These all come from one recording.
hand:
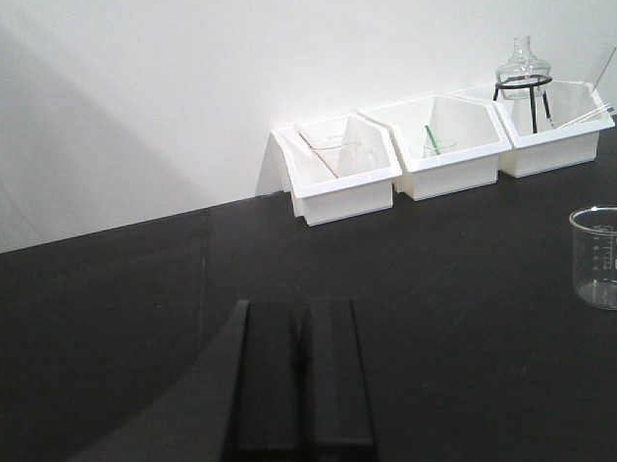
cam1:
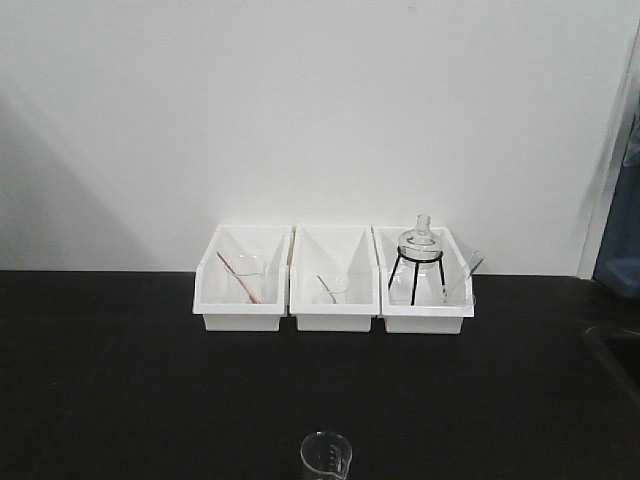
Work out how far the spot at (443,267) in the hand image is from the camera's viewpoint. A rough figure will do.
About 54 centimetres

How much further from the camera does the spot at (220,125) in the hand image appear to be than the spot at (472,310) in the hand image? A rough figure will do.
About 38 centimetres

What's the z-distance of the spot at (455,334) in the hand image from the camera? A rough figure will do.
About 43 centimetres

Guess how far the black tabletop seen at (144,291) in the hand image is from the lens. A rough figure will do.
About 61 centimetres

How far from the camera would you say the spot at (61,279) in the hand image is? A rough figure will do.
About 69 centimetres

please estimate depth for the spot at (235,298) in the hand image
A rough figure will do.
About 55 centimetres

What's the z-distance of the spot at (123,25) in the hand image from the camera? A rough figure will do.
About 76 centimetres

